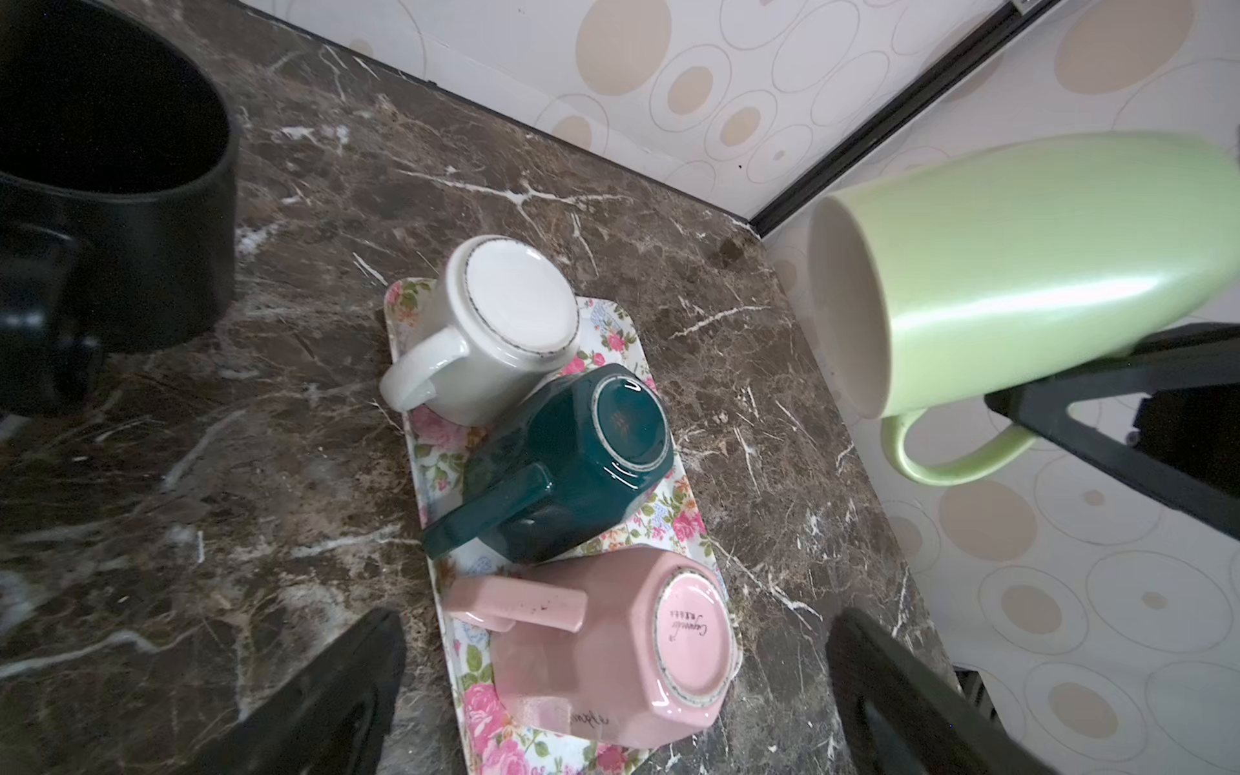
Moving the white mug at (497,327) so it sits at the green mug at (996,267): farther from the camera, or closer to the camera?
Closer.
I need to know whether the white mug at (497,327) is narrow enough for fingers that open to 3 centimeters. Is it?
Nope.
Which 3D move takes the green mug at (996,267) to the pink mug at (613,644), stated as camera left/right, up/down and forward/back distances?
Left: 11.9 centimeters, down: 12.9 centimeters and forward: 3.6 centimeters.
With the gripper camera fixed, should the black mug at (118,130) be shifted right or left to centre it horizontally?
Right.
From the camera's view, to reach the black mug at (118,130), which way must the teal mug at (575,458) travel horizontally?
Left.
